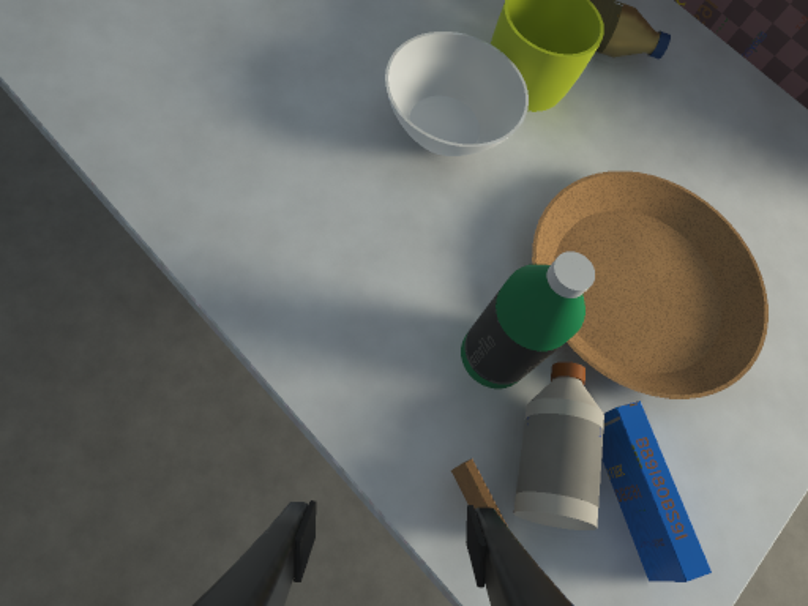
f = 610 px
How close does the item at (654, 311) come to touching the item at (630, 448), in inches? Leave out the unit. 0.8
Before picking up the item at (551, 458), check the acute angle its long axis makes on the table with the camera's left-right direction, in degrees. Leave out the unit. 78
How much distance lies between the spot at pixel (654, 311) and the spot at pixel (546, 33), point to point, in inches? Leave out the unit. 14.0
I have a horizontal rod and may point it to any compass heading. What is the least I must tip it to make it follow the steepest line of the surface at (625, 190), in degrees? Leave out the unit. 43
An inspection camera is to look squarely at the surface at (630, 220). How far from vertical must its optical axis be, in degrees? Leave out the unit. 1
